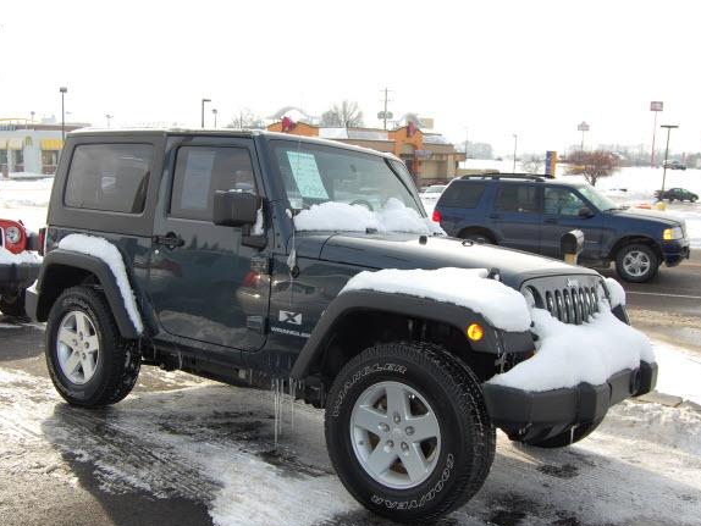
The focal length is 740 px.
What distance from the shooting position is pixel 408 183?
5.40 m

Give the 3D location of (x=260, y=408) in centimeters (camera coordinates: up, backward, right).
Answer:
(-108, -551, -67)

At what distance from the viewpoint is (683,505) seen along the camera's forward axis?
13.1 ft

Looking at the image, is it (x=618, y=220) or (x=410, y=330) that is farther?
(x=618, y=220)

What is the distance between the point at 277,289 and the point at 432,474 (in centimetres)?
139

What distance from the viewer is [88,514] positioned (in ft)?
11.8

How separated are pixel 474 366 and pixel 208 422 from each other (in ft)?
6.94

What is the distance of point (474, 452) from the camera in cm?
332

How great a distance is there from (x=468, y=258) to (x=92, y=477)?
7.72 ft

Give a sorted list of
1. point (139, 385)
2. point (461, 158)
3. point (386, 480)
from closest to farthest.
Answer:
1. point (386, 480)
2. point (139, 385)
3. point (461, 158)

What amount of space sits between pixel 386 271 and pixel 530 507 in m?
1.47

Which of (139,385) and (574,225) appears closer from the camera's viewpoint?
(139,385)

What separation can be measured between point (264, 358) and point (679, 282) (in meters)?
11.2

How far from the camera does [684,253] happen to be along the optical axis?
1324cm

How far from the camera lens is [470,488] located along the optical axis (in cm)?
340

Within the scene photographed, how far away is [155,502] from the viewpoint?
377cm

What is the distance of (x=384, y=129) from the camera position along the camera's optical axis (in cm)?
6401

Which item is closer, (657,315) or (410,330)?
(410,330)

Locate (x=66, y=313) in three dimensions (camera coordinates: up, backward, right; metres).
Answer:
(-0.36, -5.32, -2.03)

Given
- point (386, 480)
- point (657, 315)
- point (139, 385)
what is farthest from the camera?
point (657, 315)

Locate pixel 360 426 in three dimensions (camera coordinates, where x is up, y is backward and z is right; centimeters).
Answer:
(-81, -370, 5)

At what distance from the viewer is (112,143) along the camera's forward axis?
5214 mm

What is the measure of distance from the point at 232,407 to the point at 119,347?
0.98 meters
